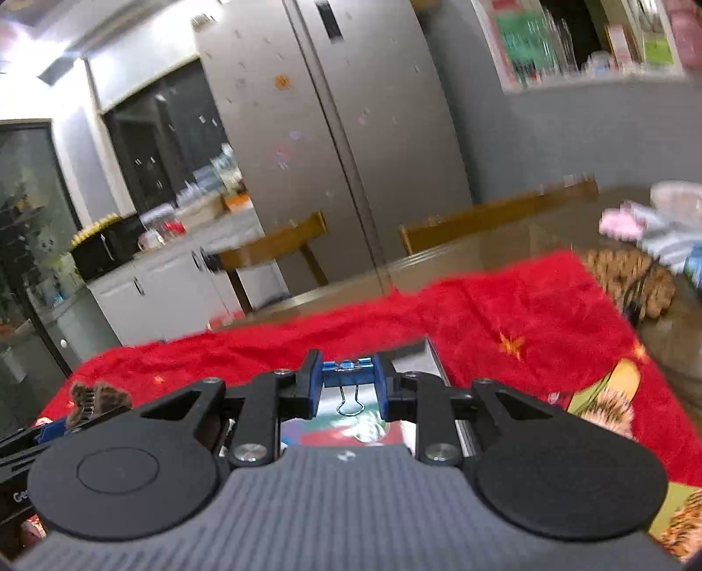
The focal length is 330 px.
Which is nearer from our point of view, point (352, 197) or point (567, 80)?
point (567, 80)

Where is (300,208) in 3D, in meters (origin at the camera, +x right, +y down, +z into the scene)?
(-0.195, -0.286, 1.306)

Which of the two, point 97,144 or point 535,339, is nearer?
point 535,339

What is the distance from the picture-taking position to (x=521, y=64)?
74.7 cm

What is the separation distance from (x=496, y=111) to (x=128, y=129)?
7.502 ft

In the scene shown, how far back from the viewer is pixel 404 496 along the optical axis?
1.74 inches

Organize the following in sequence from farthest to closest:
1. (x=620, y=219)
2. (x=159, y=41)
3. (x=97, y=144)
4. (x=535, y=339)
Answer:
(x=97, y=144) → (x=159, y=41) → (x=620, y=219) → (x=535, y=339)

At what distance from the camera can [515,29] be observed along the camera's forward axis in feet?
2.241

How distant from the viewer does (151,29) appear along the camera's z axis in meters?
1.438

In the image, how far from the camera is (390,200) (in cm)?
133.2

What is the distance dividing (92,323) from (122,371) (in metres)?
1.899

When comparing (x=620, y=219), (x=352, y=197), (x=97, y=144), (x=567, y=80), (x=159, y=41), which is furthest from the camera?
(x=97, y=144)

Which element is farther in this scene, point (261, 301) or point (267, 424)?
point (261, 301)

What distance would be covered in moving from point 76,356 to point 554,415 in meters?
2.336

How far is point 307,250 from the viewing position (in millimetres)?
1105

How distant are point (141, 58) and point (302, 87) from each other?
150.1 cm

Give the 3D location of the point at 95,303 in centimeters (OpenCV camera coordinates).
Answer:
(-180.5, 18.0, 182.0)

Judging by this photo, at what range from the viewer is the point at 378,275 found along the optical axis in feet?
1.709

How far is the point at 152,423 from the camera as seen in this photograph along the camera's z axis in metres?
0.059

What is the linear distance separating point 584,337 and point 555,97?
817mm

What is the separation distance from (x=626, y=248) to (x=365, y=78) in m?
1.142

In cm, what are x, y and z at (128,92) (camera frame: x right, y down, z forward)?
(-151.7, -128.6, 159.8)

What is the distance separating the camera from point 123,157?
1.838m
